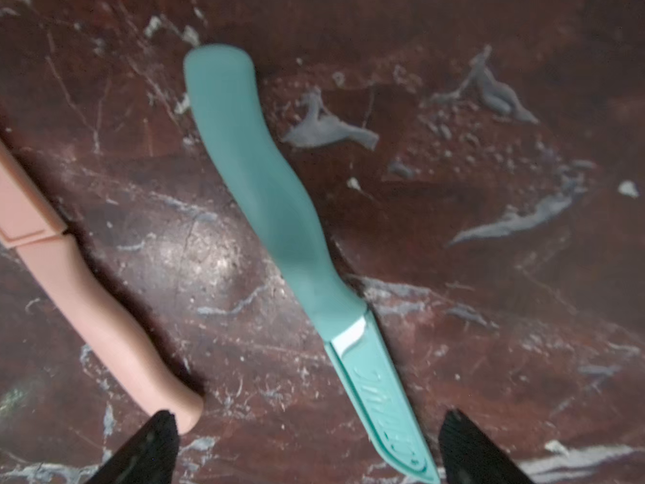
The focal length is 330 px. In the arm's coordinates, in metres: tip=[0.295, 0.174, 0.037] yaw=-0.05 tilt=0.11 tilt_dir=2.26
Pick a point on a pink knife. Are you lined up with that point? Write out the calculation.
Pink knife: pixel (42, 236)
Spot straight below the gripper: (313, 352)
Gap right in the image: about -0.088 m
Gap up in the image: about 0.045 m
Image right, in the arm's axes = (cos(yaw), sin(yaw)) = (cos(-0.05), sin(-0.05)) = (0.999, -0.050)
Image up, in the arm's axes = (-sin(yaw), cos(yaw)) = (0.050, 0.999)
Move = gap right * image right + gap up * image up = -0.088 * (0.999, -0.050) + 0.045 * (0.050, 0.999) = (-0.086, 0.049) m
Goal = tip + move = (0.295, 0.174) + (-0.086, 0.049) = (0.209, 0.223) m
Length of the move = sqrt((-0.086)^2 + 0.049^2) = 0.099 m
Lined up (within 0.02 m)? 0.099 >= 0.02, so no
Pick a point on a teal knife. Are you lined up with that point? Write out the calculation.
Teal knife: pixel (281, 217)
Spot straight below the gripper: (313, 352)
Gap right in the image: about -0.010 m
Gap up in the image: about 0.054 m
Image right, in the arm's axes = (cos(yaw), sin(yaw)) = (cos(-0.05), sin(-0.05)) = (0.999, -0.050)
Image up, in the arm's axes = (-sin(yaw), cos(yaw)) = (0.050, 0.999)
Move = gap right * image right + gap up * image up = -0.010 * (0.999, -0.050) + 0.054 * (0.050, 0.999) = (-0.007, 0.054) m
Goal = tip + move = (0.295, 0.174) + (-0.007, 0.054) = (0.288, 0.228) m
Length of the move = sqrt((-0.007)^2 + 0.054^2) = 0.054 m
Lined up (within 0.02 m)? 0.054 >= 0.02, so no
